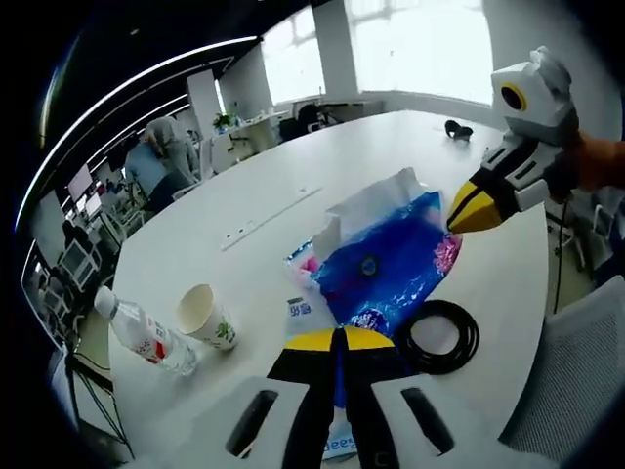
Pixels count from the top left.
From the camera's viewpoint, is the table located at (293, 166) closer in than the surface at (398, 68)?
yes
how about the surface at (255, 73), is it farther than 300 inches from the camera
no
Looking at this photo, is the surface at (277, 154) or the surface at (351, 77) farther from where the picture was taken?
the surface at (351, 77)
